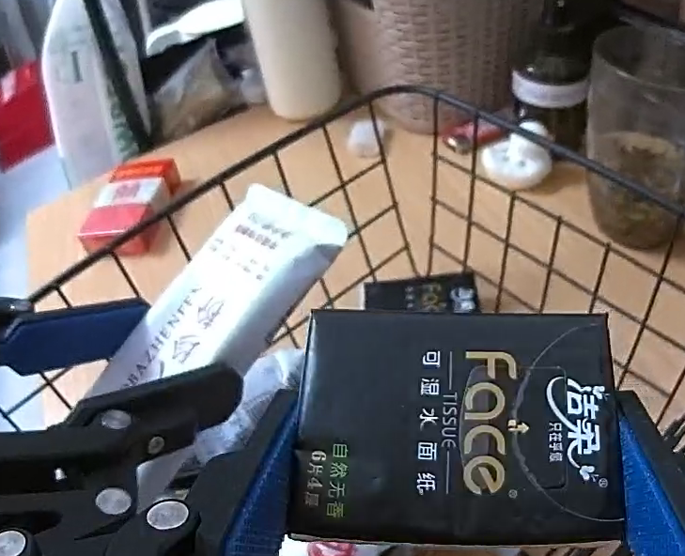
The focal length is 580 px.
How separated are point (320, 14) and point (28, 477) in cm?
41.6

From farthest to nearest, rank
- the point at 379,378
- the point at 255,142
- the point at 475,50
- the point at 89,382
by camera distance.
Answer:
the point at 255,142 > the point at 475,50 > the point at 89,382 > the point at 379,378

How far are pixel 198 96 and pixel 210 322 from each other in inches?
17.44

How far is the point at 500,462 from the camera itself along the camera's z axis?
9.8cm

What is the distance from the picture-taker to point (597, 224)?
0.341 metres

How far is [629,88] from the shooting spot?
9.95 inches

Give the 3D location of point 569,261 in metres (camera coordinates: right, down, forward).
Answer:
(0.137, -0.009, 0.332)

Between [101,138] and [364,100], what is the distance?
351 mm

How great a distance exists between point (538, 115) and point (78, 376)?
0.355 meters

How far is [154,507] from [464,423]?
0.186 feet

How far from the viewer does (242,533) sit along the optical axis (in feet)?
0.265

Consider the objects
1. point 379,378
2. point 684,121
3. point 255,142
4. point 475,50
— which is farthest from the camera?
point 255,142

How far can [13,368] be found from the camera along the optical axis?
153 millimetres

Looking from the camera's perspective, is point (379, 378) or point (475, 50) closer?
point (379, 378)

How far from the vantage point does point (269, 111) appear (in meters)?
0.520

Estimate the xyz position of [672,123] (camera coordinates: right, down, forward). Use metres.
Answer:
(0.166, -0.079, 0.254)

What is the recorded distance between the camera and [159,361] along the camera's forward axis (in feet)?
0.568

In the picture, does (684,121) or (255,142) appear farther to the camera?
(255,142)

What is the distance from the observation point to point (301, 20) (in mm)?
427

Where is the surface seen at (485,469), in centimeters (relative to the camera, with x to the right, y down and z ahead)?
(2.5, 3.5, 9.8)

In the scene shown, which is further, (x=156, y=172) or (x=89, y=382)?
(x=156, y=172)

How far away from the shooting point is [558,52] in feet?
1.151

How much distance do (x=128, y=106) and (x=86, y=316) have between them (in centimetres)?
39.9
